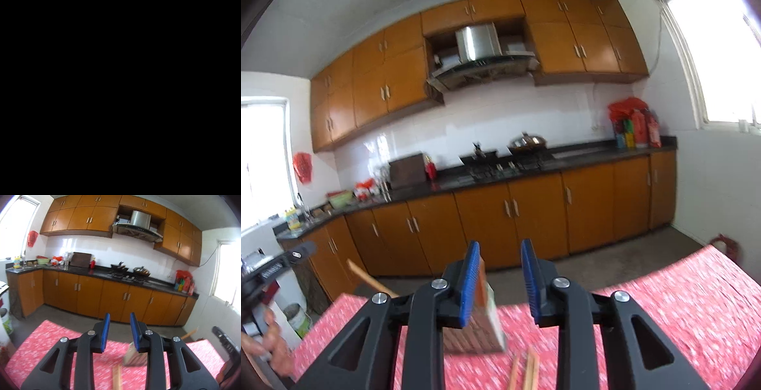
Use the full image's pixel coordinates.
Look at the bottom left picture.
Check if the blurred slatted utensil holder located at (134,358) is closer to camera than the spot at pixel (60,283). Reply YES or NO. YES
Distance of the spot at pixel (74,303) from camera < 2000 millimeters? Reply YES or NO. YES
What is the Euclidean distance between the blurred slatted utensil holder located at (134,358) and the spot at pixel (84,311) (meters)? approximately 1.316 meters
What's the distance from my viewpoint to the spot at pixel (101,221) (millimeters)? approximately 1145 millimeters
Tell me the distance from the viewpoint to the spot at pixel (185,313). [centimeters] approximately 152.5 centimeters
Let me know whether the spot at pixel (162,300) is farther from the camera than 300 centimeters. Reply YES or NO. NO
